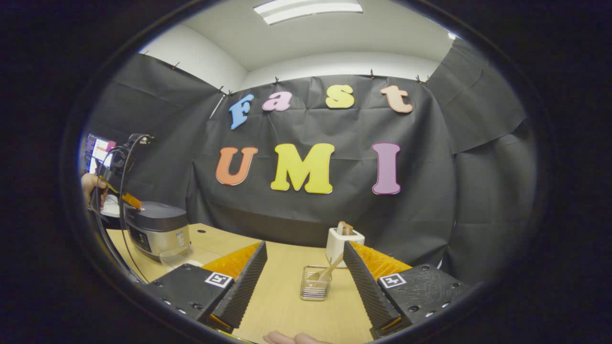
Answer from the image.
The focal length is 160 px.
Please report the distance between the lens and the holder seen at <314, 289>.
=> 32.1 cm.
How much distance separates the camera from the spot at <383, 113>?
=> 74.7 cm.
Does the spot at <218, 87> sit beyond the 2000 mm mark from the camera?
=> Nope.
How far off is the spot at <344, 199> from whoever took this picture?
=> 75.7 cm.
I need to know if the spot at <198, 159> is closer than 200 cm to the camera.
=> Yep.
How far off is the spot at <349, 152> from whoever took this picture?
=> 78.8 cm.
